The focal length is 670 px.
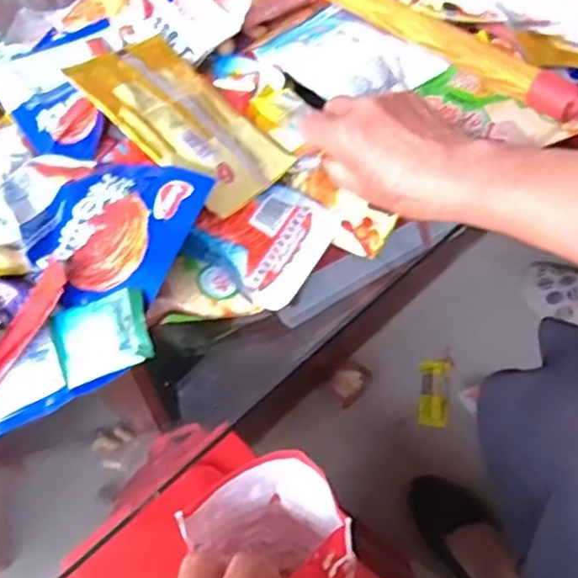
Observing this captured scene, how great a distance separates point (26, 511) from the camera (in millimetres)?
820

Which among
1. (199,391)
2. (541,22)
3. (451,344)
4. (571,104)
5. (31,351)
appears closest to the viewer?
(31,351)

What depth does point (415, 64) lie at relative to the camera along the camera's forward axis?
54.8cm

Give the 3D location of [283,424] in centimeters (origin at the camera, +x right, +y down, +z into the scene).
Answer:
(-0.8, 18.6, 92.4)

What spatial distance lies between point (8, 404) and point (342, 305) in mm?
519

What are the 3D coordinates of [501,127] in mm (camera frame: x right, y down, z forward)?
(157, -120, 497)

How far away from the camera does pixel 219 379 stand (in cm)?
84.1

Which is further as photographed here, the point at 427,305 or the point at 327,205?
the point at 427,305

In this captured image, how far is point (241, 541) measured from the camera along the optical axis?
0.503 meters

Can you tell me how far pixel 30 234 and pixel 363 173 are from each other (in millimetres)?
221

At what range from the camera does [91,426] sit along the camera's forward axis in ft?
2.959

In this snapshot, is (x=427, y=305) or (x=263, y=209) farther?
(x=427, y=305)

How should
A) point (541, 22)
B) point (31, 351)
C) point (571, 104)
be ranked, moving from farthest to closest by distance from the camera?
1. point (541, 22)
2. point (571, 104)
3. point (31, 351)

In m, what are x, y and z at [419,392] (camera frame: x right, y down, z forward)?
(0.183, 0.146, 0.947)

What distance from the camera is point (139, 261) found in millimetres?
415

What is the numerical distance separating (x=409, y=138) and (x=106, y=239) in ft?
0.661

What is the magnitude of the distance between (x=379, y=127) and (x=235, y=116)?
0.455ft

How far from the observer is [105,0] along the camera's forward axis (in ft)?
1.957

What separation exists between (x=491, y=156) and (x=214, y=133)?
20.2 centimetres

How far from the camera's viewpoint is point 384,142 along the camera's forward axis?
428 mm

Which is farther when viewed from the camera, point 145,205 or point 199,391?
point 199,391

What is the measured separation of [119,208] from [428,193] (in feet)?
0.642

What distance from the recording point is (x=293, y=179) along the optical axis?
51.2 centimetres
